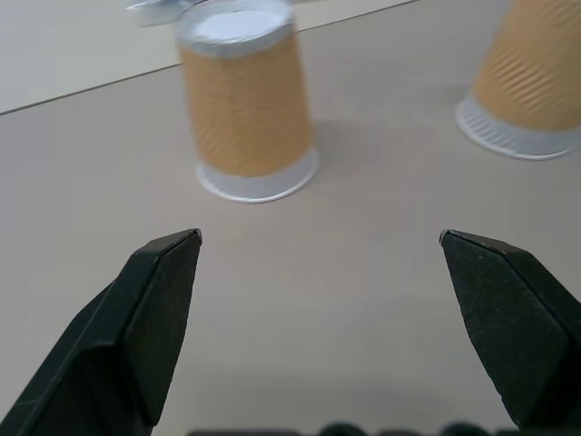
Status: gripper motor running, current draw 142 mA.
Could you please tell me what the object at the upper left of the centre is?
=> An upside-down brown paper cup
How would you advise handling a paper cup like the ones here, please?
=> Grip it gently around the sides so that it doesn't get crushed.
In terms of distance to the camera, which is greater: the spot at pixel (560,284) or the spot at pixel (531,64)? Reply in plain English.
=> When the spot at pixel (560,284) and the spot at pixel (531,64) are compared by camera distance, the farther is the spot at pixel (531,64).
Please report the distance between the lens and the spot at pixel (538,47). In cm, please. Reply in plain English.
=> From the lens, the spot at pixel (538,47) is about 19.0 centimeters away.
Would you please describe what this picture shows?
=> Two dark gripper fingers reach over a plain greyish surface, with two upside-down brown cups with pale rims standing on it.
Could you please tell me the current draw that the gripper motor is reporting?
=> The gripper motor is reporting a current draw of 142 mA.
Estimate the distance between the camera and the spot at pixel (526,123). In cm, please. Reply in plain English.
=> The camera sees the spot at pixel (526,123) at a depth of 21.6 centimeters.
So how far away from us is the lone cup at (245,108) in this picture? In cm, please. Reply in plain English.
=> By my estimate, the lone cup at (245,108) is 16.9 centimeters from the camera.
